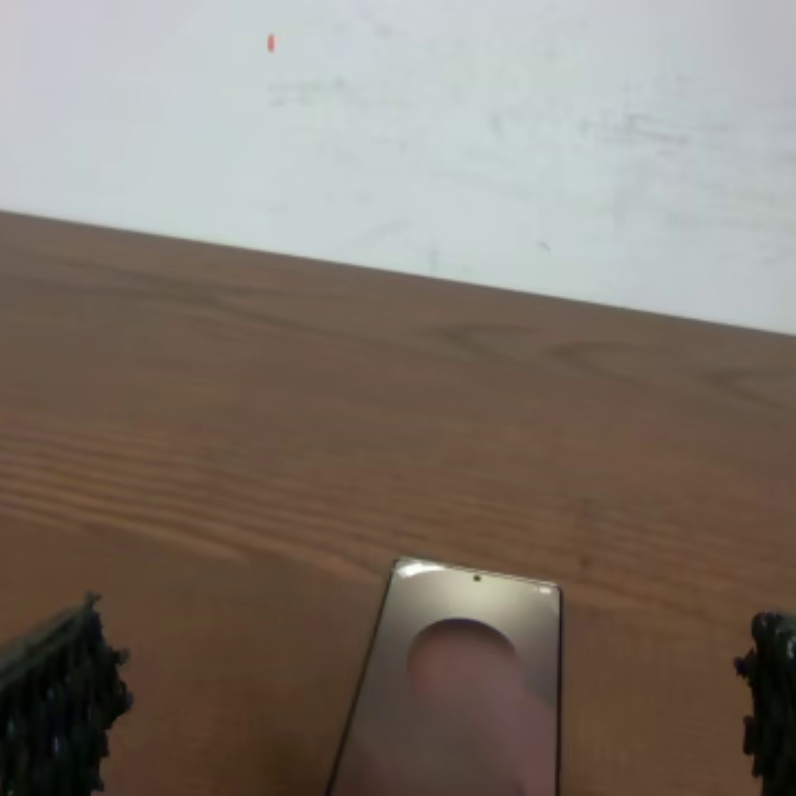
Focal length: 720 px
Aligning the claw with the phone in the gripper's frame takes 0 inches to the right and 6 inches down.
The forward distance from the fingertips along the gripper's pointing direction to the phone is 4 inches.
